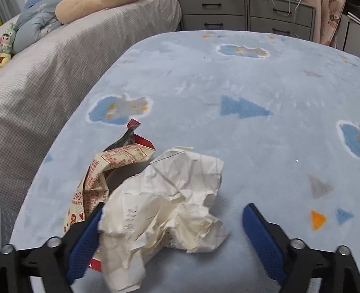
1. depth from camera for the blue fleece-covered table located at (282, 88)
About 191 mm.
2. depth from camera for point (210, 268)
About 97 mm.
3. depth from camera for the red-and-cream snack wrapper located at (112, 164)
About 116 mm.
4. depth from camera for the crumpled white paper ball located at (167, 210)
About 98 mm.
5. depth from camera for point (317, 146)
About 137 mm.
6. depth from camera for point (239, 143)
About 153 mm.
